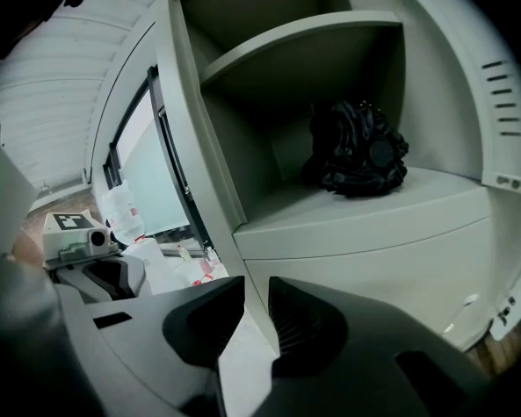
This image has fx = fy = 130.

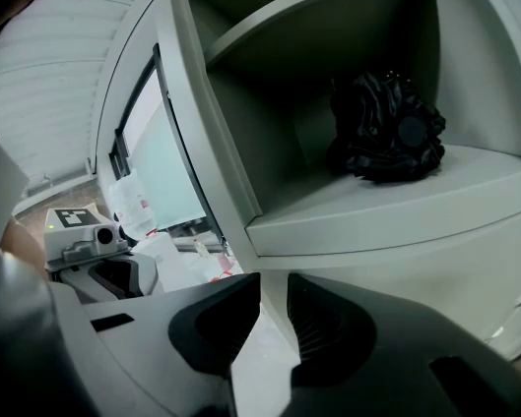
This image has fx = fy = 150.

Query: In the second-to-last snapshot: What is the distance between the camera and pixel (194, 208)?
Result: Estimated at 1148 mm.
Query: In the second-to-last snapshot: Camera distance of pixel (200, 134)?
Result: Approximately 100 mm.
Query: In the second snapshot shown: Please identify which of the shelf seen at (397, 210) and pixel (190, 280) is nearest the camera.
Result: The shelf seen at (397, 210) sits closer.
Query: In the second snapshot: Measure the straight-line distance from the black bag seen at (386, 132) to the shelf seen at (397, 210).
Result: That's roughly 52 mm.
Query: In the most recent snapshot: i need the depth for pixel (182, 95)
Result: 98 mm or so.
